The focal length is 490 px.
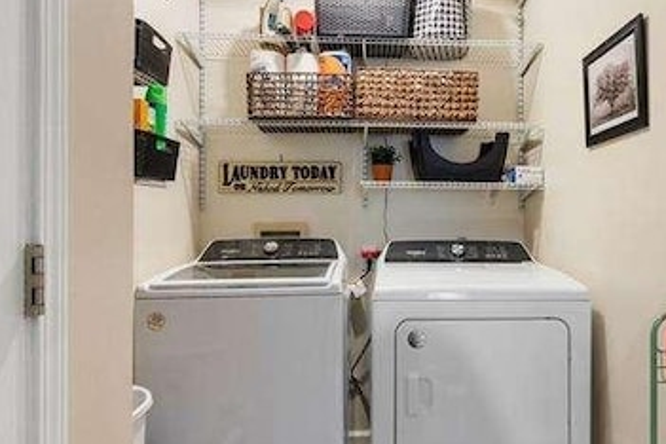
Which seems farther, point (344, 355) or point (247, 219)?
point (247, 219)

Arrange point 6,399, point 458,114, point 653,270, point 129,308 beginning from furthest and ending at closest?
1. point 458,114
2. point 653,270
3. point 129,308
4. point 6,399

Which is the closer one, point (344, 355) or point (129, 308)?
point (129, 308)

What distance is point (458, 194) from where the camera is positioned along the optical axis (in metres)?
2.66

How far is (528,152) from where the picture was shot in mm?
2580

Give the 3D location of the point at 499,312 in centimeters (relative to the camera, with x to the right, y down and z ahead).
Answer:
(60, 32, 168)

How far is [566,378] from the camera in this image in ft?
5.46

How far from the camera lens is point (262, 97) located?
2.30 metres

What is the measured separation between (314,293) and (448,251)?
873mm

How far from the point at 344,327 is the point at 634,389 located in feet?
3.36

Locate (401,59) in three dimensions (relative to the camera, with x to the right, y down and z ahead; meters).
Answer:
(0.39, -0.89, 2.67)

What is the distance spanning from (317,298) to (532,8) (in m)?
1.89

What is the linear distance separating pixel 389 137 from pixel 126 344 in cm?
187

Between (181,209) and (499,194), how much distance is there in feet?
5.43

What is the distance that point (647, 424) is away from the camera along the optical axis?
1.41m

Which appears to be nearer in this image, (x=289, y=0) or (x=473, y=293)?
(x=473, y=293)

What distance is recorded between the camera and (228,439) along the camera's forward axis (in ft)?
5.93

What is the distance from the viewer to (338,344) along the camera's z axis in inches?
70.6

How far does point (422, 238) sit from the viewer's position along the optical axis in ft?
8.80

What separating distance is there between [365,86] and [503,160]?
2.59ft

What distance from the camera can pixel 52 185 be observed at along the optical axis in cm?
80

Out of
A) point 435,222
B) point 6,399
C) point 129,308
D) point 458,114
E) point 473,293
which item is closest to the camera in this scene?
point 6,399

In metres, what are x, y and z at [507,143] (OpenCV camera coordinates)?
(0.91, -0.41, 2.44)
